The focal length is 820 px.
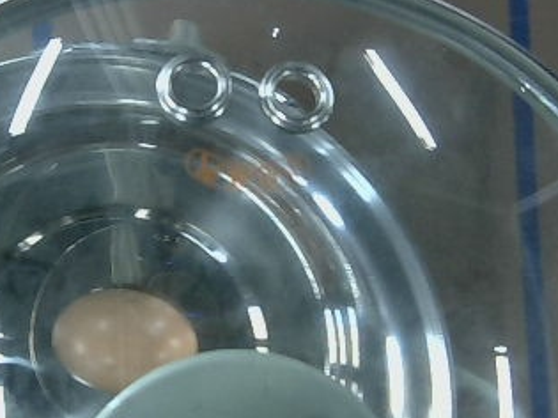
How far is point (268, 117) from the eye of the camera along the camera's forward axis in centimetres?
21.8

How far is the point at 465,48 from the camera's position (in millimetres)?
200

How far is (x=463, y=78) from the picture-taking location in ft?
0.686

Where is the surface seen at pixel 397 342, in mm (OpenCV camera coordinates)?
(36, 41, 261)

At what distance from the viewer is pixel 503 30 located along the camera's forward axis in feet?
1.396

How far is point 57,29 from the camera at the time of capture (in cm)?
18.8

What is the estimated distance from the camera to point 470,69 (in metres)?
0.205

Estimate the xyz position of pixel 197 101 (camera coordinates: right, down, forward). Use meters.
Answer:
(-0.021, -0.028, 0.213)

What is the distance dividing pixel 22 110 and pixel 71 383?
10.2 centimetres

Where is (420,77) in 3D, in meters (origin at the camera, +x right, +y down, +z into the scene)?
(0.035, -0.033, 0.210)

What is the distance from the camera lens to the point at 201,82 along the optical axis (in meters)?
0.208

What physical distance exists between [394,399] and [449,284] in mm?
44

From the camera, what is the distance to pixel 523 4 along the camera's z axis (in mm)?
426

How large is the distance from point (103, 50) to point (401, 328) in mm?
126

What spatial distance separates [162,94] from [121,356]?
10.4 cm

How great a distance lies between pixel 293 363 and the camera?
15.9 cm
